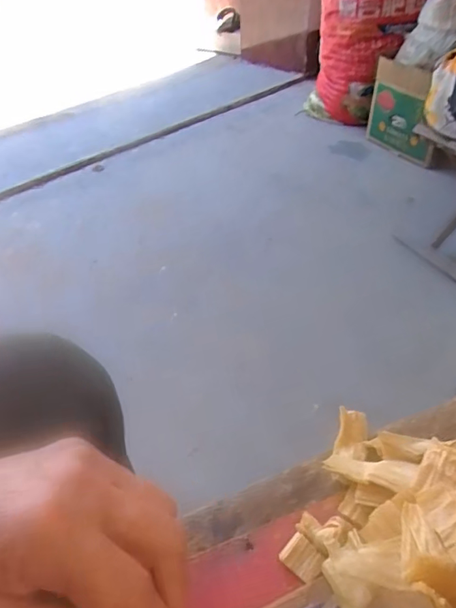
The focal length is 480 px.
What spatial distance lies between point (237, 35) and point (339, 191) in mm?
1478

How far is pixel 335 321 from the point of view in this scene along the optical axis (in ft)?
3.299

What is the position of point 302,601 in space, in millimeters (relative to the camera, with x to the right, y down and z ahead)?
(34, 138, 234)

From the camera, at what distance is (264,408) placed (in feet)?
3.171

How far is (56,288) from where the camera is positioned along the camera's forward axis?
1164 mm

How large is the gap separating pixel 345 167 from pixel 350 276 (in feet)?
1.942

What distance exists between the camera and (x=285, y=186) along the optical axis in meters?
1.412

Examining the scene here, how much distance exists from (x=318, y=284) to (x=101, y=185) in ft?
2.622

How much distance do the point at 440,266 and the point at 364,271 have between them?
0.165 m

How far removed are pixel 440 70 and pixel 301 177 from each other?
1.795 ft

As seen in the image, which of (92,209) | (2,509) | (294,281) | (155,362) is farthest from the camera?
(92,209)

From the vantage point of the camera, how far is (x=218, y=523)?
11.50 inches

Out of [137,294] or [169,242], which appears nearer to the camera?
[137,294]

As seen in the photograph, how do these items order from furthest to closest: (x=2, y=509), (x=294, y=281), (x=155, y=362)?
(x=294, y=281) → (x=155, y=362) → (x=2, y=509)

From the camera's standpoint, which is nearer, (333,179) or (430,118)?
(430,118)

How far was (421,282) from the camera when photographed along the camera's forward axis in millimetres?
1059

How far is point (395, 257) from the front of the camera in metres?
1.114

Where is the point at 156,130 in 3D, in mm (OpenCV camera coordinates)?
(-263, -642, 1730)

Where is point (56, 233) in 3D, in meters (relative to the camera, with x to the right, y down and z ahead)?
(-0.485, -0.200, 1.325)

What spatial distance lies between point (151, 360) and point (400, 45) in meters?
1.259

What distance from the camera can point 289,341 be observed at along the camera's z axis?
98.1cm

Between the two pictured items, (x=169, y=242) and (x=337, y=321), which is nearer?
(x=337, y=321)

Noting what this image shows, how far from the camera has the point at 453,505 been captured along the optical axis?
21.2 centimetres
